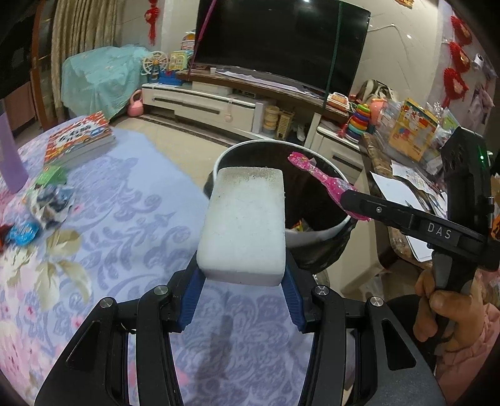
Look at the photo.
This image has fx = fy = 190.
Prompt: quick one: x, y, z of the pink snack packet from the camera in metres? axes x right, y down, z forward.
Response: 0.085, -0.015, 0.155

